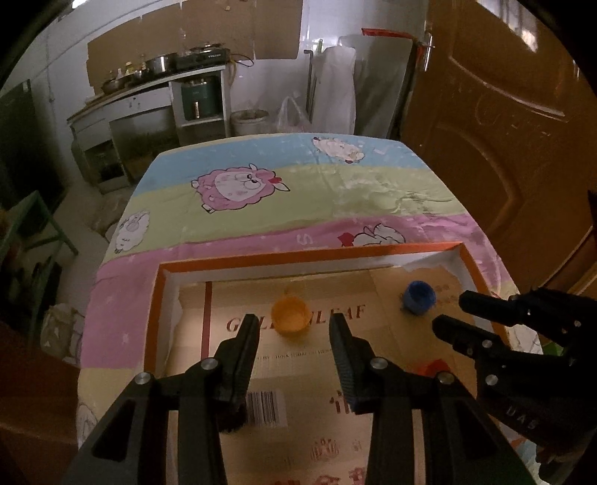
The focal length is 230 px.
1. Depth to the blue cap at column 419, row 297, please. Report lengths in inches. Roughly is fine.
About 7 inches.
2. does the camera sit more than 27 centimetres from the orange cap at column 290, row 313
No.
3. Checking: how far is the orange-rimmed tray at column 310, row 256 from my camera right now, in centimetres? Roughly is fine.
About 19 centimetres.
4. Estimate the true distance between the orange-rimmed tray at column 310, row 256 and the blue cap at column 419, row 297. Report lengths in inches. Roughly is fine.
About 4 inches.
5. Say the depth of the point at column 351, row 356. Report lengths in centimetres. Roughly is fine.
About 8 centimetres.
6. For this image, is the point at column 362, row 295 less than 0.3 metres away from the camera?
Yes.
